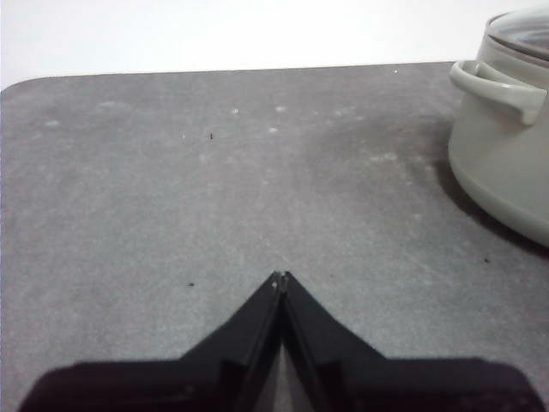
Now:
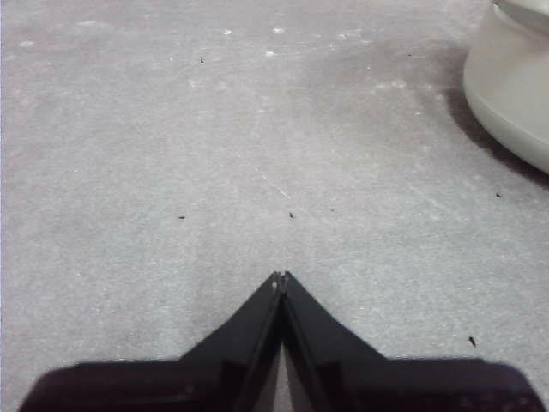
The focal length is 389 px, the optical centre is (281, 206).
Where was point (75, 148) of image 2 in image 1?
[94, 219]
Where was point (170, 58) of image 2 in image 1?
[182, 135]
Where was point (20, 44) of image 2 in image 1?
[46, 123]
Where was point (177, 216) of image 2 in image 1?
[188, 283]
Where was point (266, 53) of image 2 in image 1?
[269, 129]
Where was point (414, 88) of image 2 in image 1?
[405, 160]
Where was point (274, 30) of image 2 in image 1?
[276, 108]
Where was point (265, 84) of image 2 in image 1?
[269, 158]
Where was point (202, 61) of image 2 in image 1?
[211, 137]
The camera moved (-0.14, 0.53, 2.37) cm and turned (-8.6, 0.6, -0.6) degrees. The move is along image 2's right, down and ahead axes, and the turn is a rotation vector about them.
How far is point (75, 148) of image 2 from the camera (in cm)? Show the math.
Same point in image 1: (94, 219)
Lens distortion: small
Without the rotation = (94, 219) rotated by (8.6, -0.6, 0.6) degrees = (88, 158)
Shift in x = 88 − 75 = 13 px
Pixels from centre = 88 − 281 = -193 px
Depth = (focal length × move right − pixels from centre × move ahead) ÷ shift = (389 × (-0.14) − (-193) × 2.37) ÷ 13 = (-54.46 − (-457.41)) ÷ 13 = 402.95 ÷ 13 = 31.0 cm
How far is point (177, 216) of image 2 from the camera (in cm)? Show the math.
Same point in image 1: (188, 283)
Lens distortion: small
Without the rotation = (188, 283) rotated by (8.6, -0.6, 0.6) degrees = (185, 223)
Shift in x = 185 − 177 = 8 px, too small to triangulate
Depth ≈ 25.6 cm
